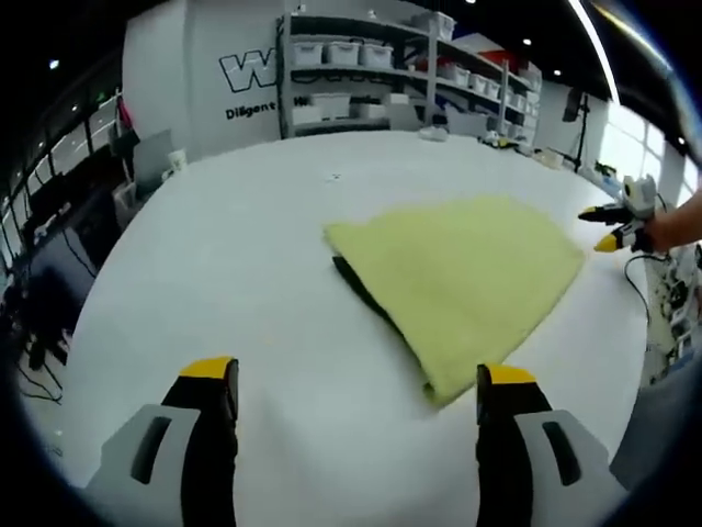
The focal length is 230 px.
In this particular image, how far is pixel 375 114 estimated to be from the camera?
6.483ft

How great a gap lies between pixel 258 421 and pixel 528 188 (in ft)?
2.321

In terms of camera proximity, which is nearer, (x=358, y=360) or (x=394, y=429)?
(x=394, y=429)

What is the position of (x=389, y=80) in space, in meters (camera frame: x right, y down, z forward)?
(0.430, -2.273, 2.234)

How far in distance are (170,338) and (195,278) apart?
7.9 centimetres

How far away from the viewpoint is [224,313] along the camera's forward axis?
17.9 centimetres

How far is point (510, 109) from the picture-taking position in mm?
2813

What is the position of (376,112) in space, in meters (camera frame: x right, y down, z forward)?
(0.211, -1.490, 1.961)

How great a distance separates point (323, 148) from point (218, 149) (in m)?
2.029

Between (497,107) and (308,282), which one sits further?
(497,107)

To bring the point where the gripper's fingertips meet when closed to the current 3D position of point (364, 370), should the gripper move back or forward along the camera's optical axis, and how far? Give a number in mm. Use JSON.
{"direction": "forward", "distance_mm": 23}

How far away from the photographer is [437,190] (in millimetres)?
390

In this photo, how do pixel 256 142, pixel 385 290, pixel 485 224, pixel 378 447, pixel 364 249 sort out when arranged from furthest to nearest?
pixel 256 142 → pixel 485 224 → pixel 364 249 → pixel 385 290 → pixel 378 447

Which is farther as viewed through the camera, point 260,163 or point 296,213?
point 260,163

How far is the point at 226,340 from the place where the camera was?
158 millimetres

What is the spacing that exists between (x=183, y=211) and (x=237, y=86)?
2.302m

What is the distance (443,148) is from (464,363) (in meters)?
0.807

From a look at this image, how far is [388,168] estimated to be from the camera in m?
0.483

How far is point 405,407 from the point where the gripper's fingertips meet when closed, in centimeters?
5.4

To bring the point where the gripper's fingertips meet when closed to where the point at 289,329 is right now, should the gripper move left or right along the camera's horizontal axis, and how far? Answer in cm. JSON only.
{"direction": "left", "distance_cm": 4.9}

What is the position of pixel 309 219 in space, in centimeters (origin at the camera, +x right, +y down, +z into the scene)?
(-6.1, -5.8, 30.2)

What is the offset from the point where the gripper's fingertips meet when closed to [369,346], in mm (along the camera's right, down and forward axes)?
(12, 10, 38)

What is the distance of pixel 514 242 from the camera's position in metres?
0.269

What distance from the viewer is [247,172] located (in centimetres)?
49.0

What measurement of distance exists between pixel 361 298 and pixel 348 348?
0.050 meters

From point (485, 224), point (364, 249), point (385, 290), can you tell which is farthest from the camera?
point (485, 224)

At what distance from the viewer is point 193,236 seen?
276 mm
